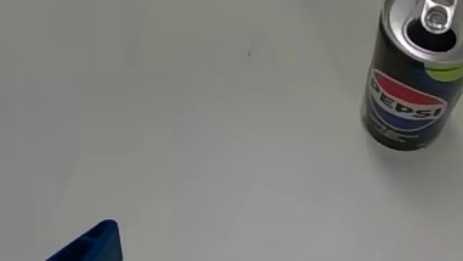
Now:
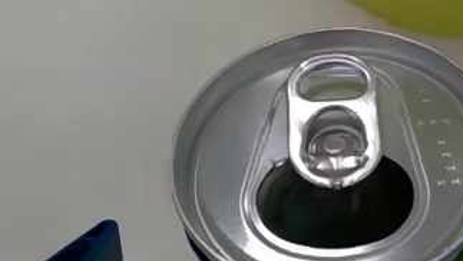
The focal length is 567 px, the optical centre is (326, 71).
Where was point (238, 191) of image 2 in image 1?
[401, 21]
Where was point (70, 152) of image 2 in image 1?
out of view
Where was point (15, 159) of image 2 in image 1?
out of view
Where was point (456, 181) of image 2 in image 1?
out of view
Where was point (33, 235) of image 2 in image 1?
[257, 3]
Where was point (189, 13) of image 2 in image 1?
out of view
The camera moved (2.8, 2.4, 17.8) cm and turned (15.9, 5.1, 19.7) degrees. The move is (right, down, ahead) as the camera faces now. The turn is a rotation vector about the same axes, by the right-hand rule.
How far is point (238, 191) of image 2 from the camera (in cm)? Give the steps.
Match in image 1: (401, 21)
Lens distortion: small
Corrected for the turn = (401, 21) rotated by (-15.9, -5.1, -19.7) degrees = (357, 163)
Parallax in x = 357 - 238 = 119 px
Pixels from centre = 357 - 326 = 31 px
Depth = (focal length · move right - pixels from centre · move ahead) / parallax = (567 · 2.8 - 31 · 17.8) / 119 = (1587.6 - 551.8) / 119 = 1035.8 / 119 = 8.7 cm
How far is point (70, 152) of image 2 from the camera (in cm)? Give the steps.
Match in image 1: out of view, so can't triangulate
Depth ≈ 22.6 cm
